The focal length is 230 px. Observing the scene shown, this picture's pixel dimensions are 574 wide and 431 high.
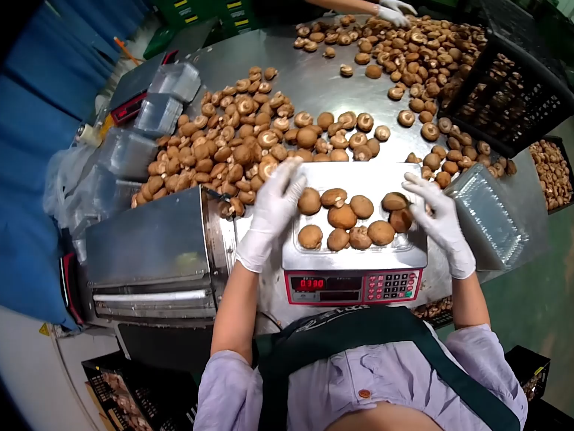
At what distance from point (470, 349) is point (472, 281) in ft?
0.421

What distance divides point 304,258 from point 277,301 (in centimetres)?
16.8

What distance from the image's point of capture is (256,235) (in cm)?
33.9

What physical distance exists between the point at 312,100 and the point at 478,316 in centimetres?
68.6

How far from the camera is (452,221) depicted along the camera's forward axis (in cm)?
28.9

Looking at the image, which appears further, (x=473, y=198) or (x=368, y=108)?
(x=368, y=108)

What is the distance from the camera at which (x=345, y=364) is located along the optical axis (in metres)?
0.217

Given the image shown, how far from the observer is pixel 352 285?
454mm

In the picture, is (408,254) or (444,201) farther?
(408,254)

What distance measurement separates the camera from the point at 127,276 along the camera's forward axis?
1.498ft

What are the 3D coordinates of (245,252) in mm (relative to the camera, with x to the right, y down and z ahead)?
(-63, 55, 339)

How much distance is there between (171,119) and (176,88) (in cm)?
10.9

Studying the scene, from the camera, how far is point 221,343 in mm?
332

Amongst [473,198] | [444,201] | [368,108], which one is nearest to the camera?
[444,201]

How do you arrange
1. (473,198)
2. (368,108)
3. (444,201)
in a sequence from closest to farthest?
(444,201), (473,198), (368,108)

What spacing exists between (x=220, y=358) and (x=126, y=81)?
110.4 cm

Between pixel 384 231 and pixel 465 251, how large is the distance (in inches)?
5.98

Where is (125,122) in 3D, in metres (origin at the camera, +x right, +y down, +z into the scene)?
(-0.742, -0.415, 0.780)

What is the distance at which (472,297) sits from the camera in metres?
0.274

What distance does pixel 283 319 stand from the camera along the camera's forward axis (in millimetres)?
523

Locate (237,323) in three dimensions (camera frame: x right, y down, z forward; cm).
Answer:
(-8.5, 17.4, 33.7)

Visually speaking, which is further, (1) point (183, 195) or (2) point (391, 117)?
(2) point (391, 117)

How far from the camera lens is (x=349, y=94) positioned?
1.998ft
